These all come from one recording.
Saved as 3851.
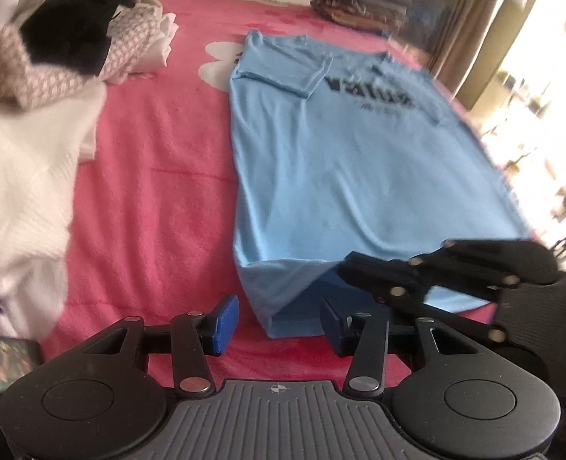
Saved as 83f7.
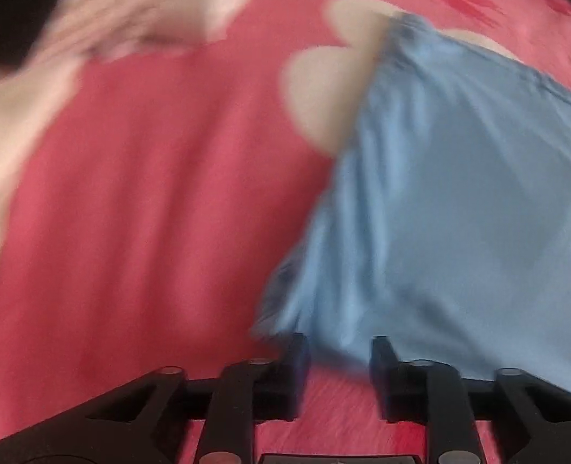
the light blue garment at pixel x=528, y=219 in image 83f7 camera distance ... 21.5 cm
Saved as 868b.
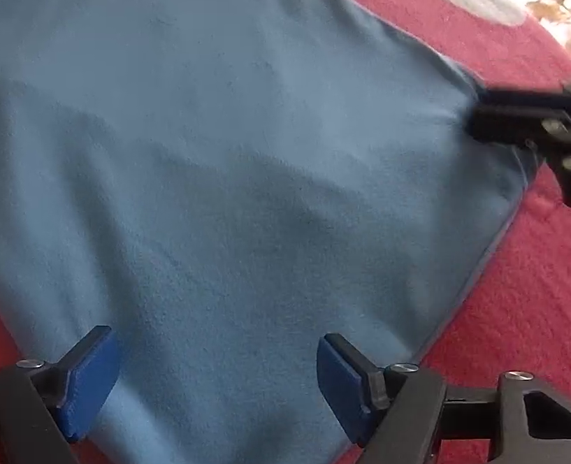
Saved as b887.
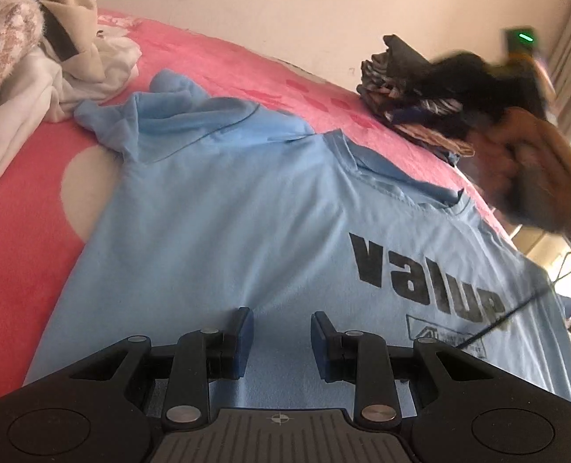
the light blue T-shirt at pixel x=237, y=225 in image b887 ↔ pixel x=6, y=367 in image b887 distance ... 14.1 cm
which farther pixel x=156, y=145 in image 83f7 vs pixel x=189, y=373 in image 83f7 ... pixel x=156, y=145 in image 83f7
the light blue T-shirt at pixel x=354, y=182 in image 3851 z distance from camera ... 30.7 cm
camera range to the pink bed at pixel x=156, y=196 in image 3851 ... 23.5 cm
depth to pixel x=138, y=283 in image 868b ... 16.2 cm
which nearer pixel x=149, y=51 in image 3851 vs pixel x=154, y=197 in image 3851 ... pixel x=154, y=197 in image 3851
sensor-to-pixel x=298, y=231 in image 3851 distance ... 25.1 cm
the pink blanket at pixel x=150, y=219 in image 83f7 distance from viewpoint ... 18.5 cm
